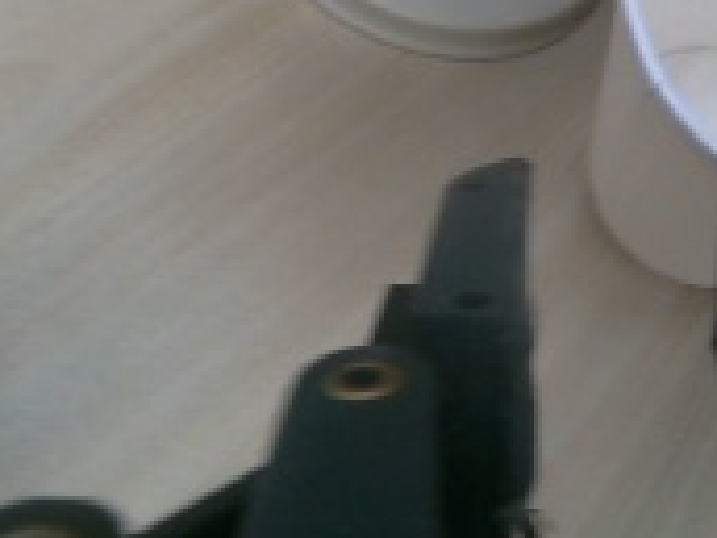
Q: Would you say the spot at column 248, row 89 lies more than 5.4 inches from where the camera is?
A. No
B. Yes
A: B
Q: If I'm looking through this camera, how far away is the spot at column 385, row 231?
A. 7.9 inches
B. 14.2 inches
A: A
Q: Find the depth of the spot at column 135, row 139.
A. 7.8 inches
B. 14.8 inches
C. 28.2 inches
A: A
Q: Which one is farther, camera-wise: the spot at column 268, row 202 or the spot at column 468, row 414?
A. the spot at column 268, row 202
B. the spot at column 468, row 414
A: A
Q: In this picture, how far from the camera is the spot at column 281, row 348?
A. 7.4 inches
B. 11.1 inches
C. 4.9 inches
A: A
